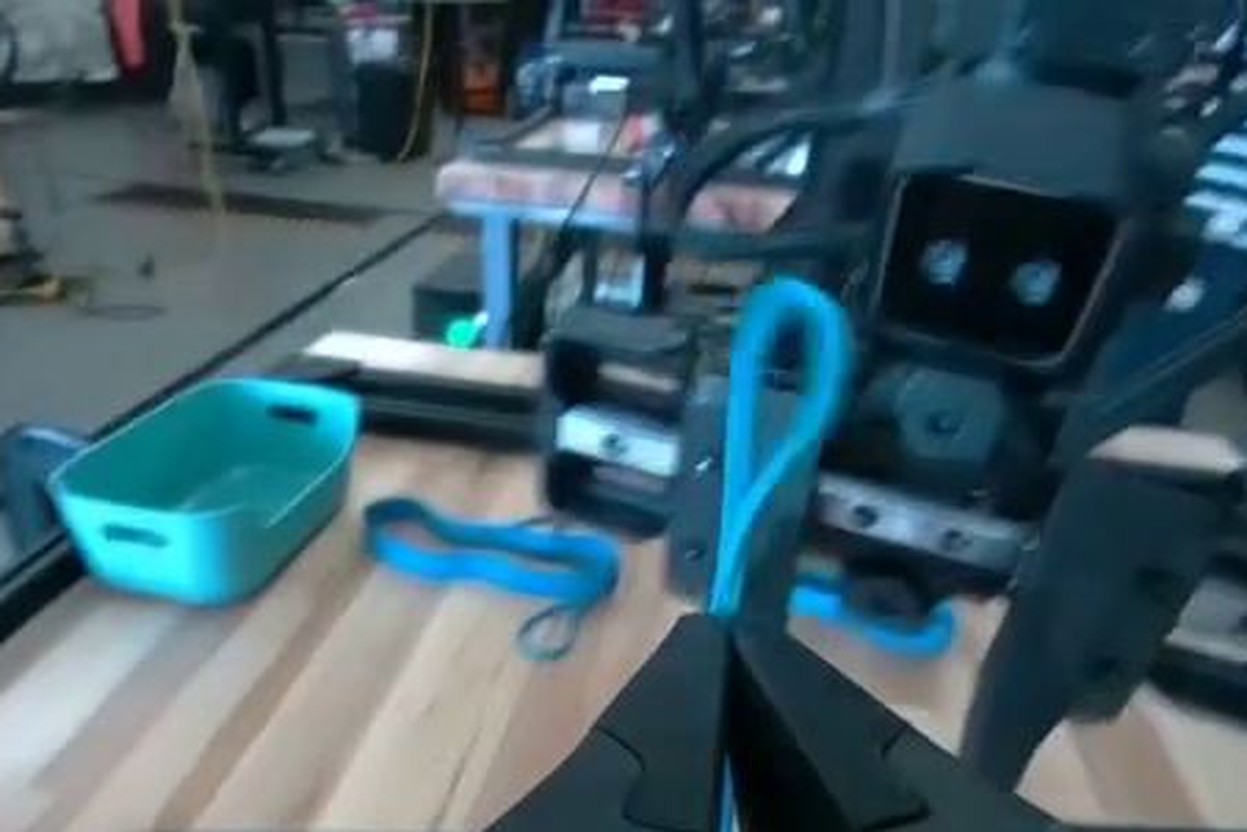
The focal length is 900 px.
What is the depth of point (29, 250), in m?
3.646
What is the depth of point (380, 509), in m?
0.514
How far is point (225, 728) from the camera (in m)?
0.376
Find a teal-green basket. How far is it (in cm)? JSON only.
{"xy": [211, 482], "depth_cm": 53.6}
